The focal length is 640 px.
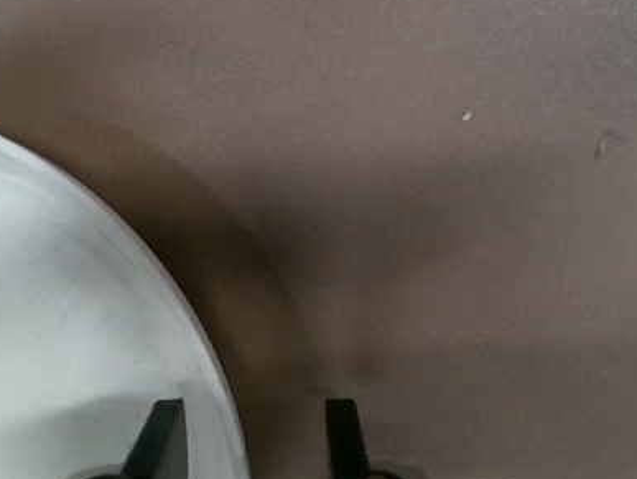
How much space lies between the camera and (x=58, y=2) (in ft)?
0.527

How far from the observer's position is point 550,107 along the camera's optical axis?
0.462ft

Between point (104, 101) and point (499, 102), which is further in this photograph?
point (104, 101)

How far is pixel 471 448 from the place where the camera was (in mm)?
165

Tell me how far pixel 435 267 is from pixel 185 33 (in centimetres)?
8.4

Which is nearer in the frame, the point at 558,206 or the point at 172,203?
the point at 558,206

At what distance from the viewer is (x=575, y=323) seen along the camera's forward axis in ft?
0.497

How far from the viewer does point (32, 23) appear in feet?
0.537

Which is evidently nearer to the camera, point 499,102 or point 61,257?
point 499,102

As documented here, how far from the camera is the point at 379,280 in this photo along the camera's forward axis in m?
0.160

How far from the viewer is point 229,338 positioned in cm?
17.3

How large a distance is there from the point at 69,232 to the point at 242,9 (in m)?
0.074

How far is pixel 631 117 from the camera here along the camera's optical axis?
5.42 inches

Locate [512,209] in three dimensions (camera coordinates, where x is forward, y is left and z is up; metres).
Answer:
(0.148, -0.045, 0.007)

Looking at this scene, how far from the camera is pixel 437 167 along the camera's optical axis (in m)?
0.150

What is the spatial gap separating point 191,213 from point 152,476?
67mm

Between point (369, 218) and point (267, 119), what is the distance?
3.5cm

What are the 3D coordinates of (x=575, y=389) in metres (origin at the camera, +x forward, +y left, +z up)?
(0.155, -0.061, -0.035)

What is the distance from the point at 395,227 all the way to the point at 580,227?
0.136ft

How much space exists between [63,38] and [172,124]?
0.038m

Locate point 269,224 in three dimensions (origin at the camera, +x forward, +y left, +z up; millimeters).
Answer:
(162, 13, 4)
